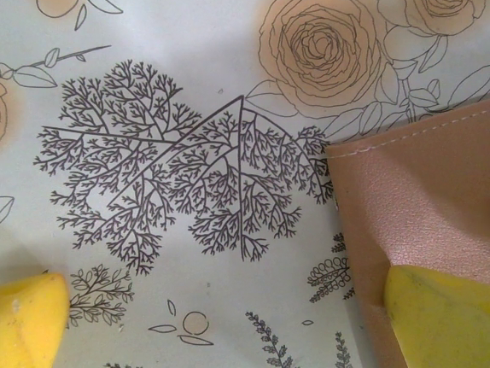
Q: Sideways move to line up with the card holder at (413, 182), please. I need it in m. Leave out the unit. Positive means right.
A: +0.052
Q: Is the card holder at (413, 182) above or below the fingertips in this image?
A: above
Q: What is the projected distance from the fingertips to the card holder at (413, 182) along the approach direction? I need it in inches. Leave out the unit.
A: 0.4
